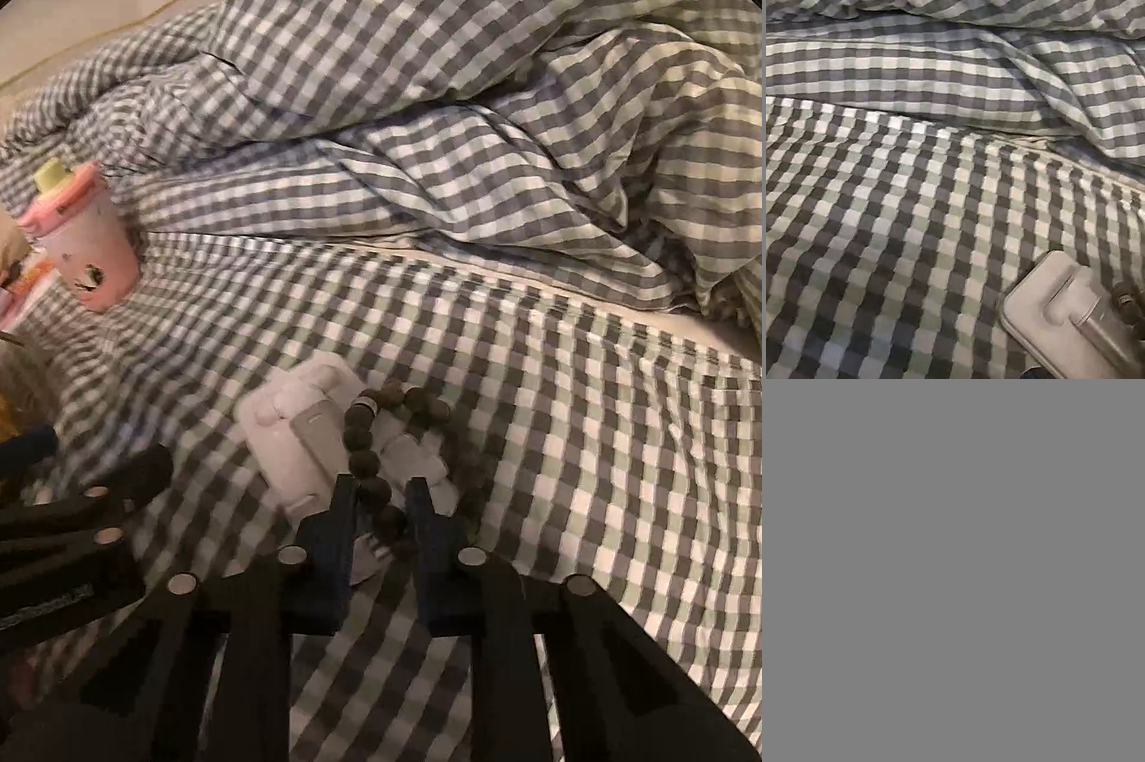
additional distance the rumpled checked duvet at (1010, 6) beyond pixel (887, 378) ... 3 inches
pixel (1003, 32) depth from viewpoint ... 10 inches
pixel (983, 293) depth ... 7 inches
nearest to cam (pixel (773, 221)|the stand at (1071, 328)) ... The stand at (1071, 328)
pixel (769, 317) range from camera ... 5 inches
